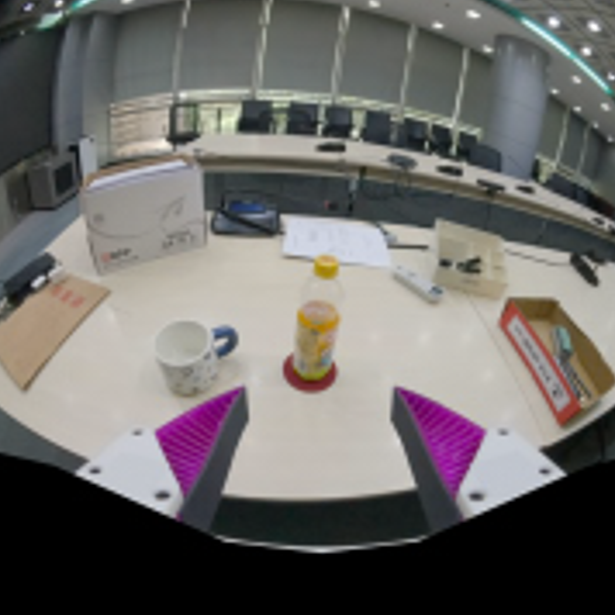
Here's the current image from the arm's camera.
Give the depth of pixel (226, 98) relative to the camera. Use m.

It's about 4.053m away.

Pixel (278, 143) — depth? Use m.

About 2.099m.

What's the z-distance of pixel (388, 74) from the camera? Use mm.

Close to 4166mm.

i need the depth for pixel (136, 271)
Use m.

Estimated at 0.668m.

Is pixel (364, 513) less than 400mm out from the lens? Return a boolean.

false

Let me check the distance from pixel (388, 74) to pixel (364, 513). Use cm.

My estimate is 612.6cm.

